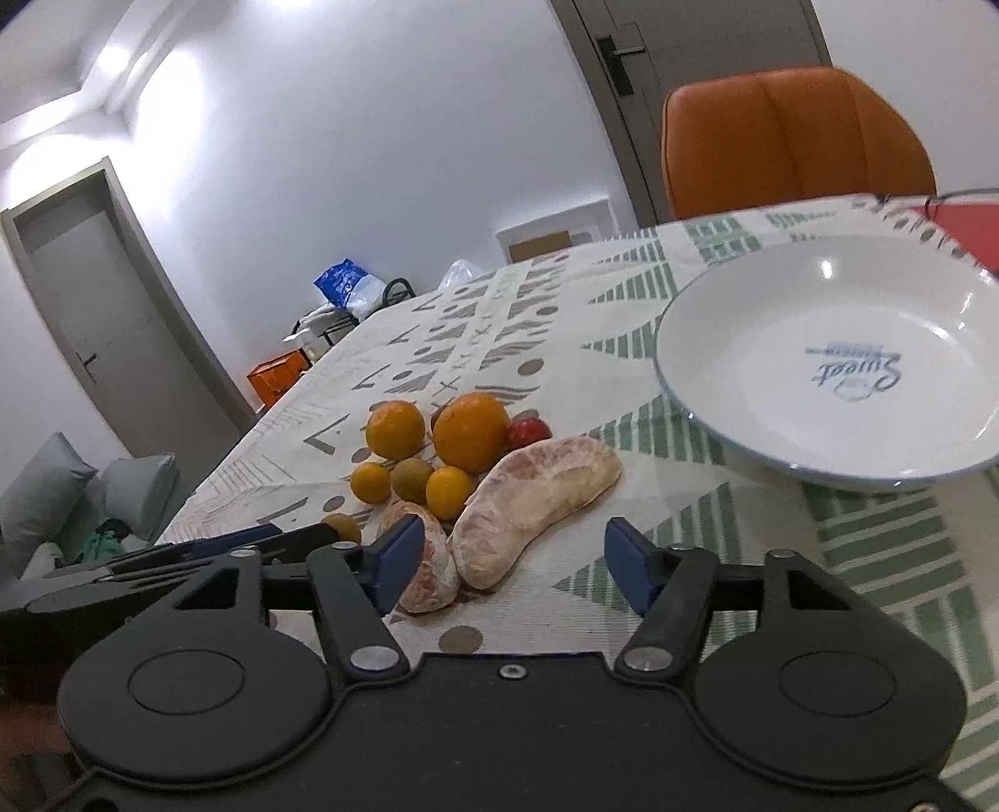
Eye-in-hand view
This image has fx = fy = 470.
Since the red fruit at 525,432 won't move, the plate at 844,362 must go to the left in the image to meet it.
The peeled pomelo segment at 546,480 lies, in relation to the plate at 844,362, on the left side of it in the image.
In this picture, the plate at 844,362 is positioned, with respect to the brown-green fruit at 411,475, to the right.
